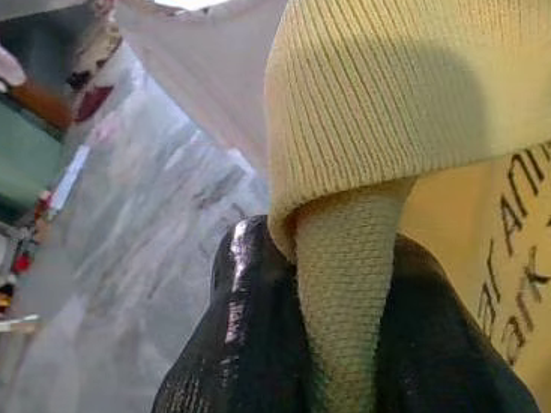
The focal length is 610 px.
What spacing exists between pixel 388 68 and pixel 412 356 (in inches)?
1.30

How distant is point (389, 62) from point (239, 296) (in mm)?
32

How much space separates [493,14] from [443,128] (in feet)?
0.067

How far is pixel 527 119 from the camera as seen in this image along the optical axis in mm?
89

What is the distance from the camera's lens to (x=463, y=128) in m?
0.076

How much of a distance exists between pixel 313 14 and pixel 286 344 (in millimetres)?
39

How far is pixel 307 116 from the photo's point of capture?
70mm

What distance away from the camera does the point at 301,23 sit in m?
0.074

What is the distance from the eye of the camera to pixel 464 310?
0.065m

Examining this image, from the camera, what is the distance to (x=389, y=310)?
65 millimetres

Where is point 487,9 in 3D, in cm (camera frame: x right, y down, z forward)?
(2.8, -2.6, 8.1)

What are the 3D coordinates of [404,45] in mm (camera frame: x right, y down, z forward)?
(15, -19, 73)

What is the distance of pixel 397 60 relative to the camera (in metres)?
0.072

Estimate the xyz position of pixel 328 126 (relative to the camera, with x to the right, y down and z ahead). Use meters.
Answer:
(0.006, -0.009, 0.069)

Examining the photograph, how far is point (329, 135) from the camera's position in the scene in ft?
0.225

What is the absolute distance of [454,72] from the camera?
0.076m

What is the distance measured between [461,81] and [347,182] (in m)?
0.023
